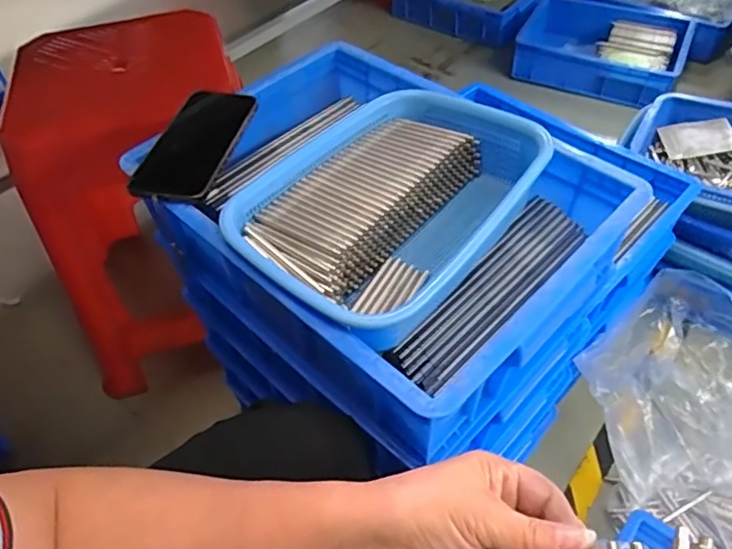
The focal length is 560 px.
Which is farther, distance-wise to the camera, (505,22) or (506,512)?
(505,22)

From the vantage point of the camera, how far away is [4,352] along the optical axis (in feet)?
3.044

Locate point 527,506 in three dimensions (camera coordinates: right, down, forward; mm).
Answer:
(91, 130, 316)

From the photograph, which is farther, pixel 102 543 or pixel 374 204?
pixel 374 204

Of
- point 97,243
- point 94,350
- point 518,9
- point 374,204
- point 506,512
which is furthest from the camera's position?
point 518,9

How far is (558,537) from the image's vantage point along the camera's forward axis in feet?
0.953

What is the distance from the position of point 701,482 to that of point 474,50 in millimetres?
1308

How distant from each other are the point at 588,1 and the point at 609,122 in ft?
1.379

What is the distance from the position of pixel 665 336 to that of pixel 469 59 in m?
1.086

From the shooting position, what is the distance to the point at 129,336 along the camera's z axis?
2.954ft

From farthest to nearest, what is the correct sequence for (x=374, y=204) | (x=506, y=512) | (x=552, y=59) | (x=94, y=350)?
(x=552, y=59), (x=94, y=350), (x=374, y=204), (x=506, y=512)

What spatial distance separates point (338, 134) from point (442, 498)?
1.258ft

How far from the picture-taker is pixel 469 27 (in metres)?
1.654

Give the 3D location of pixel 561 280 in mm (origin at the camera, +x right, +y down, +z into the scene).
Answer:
(153, 4, 442)

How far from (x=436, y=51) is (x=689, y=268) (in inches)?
42.07

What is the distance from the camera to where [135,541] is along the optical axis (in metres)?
0.311

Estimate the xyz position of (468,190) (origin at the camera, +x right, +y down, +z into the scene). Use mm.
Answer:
(107, -88, 590)

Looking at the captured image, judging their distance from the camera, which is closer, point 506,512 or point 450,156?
point 506,512

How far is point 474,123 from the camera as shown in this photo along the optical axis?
57.3 centimetres

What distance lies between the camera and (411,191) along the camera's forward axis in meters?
0.534

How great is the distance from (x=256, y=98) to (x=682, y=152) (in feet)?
2.384

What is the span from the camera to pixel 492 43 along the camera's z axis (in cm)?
163.7

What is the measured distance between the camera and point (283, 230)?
0.494 m
